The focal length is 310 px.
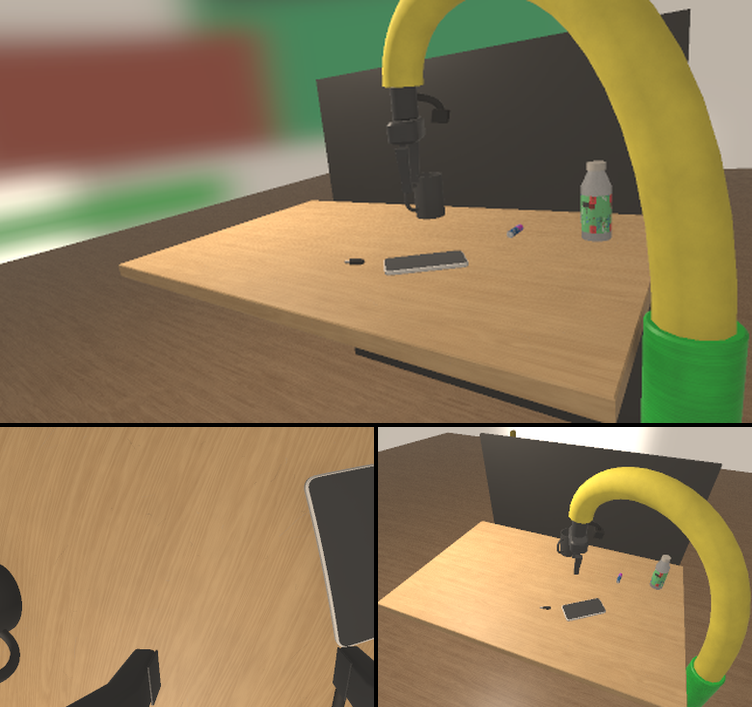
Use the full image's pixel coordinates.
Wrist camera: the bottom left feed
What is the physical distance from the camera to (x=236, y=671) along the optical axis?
251 millimetres

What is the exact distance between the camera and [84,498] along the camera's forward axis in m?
0.24

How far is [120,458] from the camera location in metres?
0.23

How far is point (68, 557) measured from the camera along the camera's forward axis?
255 mm

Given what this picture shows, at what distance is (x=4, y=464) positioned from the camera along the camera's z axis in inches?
9.85

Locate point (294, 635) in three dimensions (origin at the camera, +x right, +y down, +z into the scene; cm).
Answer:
(8.8, 5.7, 23.8)

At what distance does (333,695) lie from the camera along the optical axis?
0.796 ft

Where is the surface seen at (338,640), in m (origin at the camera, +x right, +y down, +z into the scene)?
(0.123, 0.061, 0.226)

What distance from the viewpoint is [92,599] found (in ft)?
0.85

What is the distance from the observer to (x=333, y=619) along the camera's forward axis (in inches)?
8.81

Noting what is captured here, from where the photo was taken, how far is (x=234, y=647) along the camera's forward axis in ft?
0.81

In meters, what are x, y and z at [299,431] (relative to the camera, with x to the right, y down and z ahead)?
(0.084, -0.106, 0.210)

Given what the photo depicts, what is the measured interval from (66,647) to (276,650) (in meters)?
0.19
